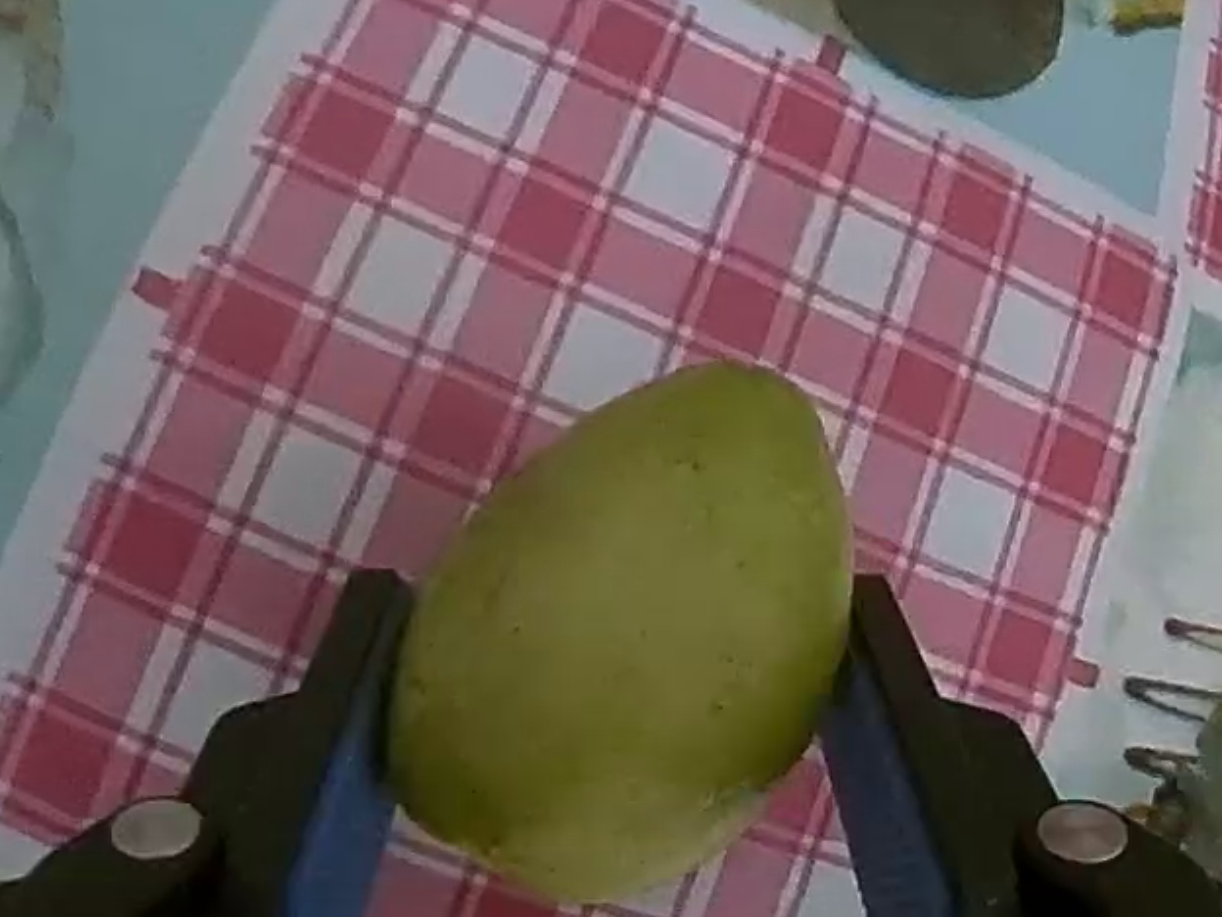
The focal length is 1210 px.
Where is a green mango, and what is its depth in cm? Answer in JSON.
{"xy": [623, 633], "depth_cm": 9.3}
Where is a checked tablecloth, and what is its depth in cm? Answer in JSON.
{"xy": [545, 163], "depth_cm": 14.5}
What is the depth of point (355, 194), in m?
0.138
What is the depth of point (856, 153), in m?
0.156
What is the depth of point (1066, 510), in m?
0.152
